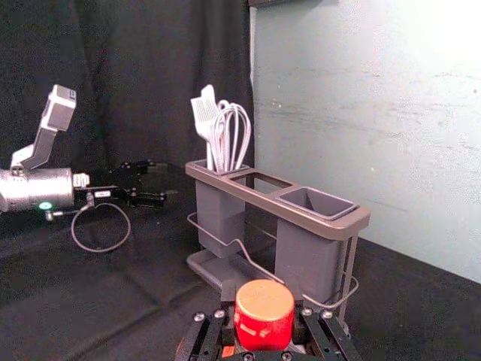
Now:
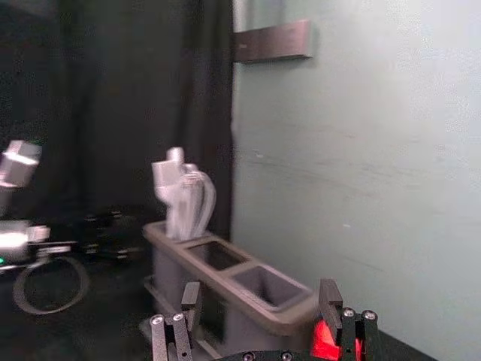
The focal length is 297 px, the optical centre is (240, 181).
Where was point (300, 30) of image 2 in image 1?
out of view
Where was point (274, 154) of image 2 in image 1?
[295, 102]
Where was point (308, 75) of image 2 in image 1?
[329, 13]
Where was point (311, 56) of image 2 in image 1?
out of view
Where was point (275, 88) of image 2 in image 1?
[294, 31]
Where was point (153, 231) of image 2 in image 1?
[195, 166]
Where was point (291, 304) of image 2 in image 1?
[342, 214]
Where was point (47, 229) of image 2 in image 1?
[88, 177]
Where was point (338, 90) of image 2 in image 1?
[362, 27]
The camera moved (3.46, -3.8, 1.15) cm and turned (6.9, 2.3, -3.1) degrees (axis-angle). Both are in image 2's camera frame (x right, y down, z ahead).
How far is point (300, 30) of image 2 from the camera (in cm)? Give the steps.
In image 1: out of view, so can't triangulate
Depth ≈ 76.4 cm
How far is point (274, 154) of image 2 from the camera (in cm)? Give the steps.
In image 1: (295, 102)
Lens distortion: small
Corrected for the turn = (295, 102) rotated by (-6.9, -2.3, 3.1) degrees = (285, 142)
Disparity in y = 142 − 154 = -12 px
Pixels from centre = 142 − 181 = -39 px
Depth = (focal length × move down − pixels from centre × move ahead) ÷ disparity = (297 × (-3.8) − (-39) × 1.15) ÷ (-12) = (-1128.6 − (-44.85)) ÷ (-12) = -1083.75 ÷ (-12) = 90.3 cm
